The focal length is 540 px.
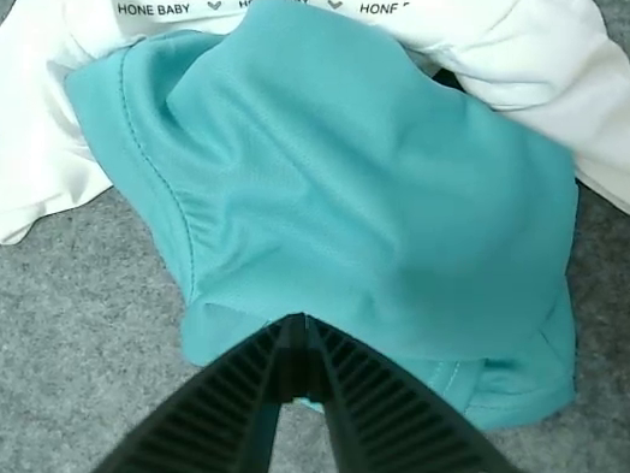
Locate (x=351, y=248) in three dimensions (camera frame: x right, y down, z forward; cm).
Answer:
(1.2, 0.4, 17.8)

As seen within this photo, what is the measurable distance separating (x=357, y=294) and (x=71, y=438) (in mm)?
156

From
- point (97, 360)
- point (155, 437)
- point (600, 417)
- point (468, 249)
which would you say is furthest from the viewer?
point (97, 360)

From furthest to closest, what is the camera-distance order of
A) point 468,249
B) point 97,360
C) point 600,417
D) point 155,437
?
point 97,360
point 600,417
point 468,249
point 155,437

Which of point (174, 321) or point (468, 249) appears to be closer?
point (468, 249)

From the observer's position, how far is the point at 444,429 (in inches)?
3.49

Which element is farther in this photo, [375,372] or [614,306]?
[614,306]

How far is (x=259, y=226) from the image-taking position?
203mm

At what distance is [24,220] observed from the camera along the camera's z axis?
0.821 feet

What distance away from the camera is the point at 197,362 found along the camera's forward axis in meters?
0.231

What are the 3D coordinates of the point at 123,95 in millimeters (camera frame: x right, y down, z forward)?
(-66, -49, 191)

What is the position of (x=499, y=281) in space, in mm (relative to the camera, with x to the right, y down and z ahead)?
(65, 16, 189)

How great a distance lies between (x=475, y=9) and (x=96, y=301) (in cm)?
19.7

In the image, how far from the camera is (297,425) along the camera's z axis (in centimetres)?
23.5

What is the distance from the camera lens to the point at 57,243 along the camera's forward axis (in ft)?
0.829

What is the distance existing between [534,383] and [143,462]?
173 millimetres

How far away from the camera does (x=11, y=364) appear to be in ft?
0.828

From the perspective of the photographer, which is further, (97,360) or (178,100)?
(97,360)

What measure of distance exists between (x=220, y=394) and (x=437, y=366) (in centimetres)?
12.9

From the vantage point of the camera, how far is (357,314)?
18.4 centimetres

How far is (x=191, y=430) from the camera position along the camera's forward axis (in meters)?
0.091

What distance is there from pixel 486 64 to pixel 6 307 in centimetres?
23.0

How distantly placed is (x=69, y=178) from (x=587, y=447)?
0.809ft
